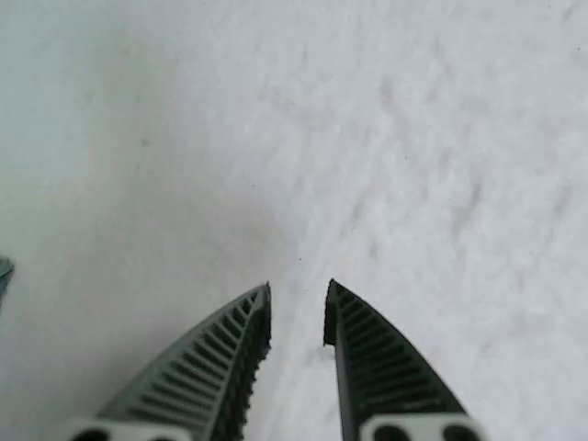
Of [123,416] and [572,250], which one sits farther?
[572,250]

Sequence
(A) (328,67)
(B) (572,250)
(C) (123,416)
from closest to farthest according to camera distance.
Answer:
(C) (123,416)
(B) (572,250)
(A) (328,67)

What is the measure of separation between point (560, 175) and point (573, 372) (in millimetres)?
74

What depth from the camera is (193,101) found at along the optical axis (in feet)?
0.614

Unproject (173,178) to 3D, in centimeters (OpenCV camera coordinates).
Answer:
(-5.4, -1.9, 18.5)

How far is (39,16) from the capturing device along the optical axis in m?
0.204

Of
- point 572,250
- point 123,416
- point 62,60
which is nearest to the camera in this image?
point 123,416

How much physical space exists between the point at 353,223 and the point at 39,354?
0.150m

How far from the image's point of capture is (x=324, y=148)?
17.6cm

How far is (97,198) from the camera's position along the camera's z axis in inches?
7.44

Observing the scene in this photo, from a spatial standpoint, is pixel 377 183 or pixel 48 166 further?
pixel 48 166

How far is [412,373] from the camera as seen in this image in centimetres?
9.1

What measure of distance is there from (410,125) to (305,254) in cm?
6.8

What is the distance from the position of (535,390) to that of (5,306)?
0.226 m

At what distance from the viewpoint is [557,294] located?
156mm

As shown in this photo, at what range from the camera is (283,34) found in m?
0.184

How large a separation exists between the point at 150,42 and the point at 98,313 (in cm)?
12.5

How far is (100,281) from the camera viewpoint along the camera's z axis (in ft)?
0.606

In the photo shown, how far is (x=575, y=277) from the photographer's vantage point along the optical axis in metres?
0.156

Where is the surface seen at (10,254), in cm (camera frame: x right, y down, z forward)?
(-13.1, 1.5, 19.3)

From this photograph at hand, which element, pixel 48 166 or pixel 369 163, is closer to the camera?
pixel 369 163

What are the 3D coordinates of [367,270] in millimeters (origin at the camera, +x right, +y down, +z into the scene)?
(30, 20, 168)

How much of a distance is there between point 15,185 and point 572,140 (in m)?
0.242
